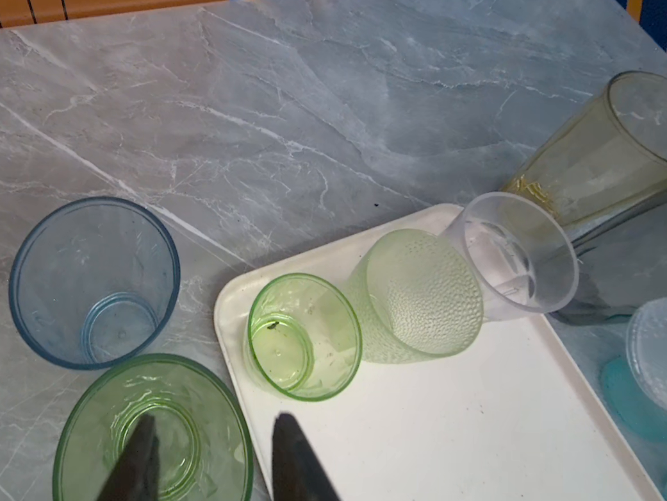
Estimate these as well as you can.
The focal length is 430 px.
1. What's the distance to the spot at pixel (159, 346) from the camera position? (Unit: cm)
about 32.4 cm
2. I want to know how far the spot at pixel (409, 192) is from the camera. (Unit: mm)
about 460 mm
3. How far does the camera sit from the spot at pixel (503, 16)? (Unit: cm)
about 61.6 cm
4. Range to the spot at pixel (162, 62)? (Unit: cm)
about 41.6 cm
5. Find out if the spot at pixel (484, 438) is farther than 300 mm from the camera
yep
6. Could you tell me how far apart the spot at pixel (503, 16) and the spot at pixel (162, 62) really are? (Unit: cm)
about 45.5 cm
